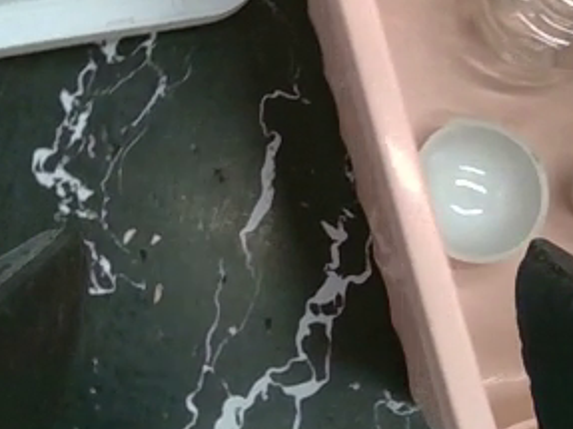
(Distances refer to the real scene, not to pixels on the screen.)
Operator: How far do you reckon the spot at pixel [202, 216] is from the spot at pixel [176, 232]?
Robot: 1.4 centimeters
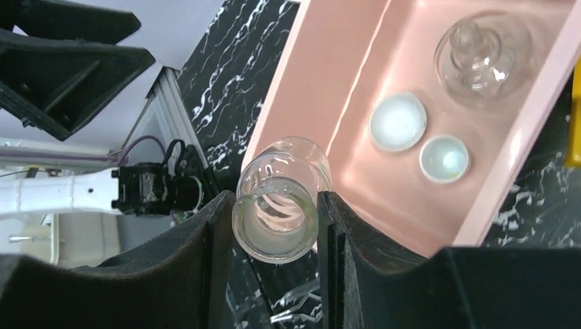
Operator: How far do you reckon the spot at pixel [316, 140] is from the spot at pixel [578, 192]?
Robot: 23.6 centimeters
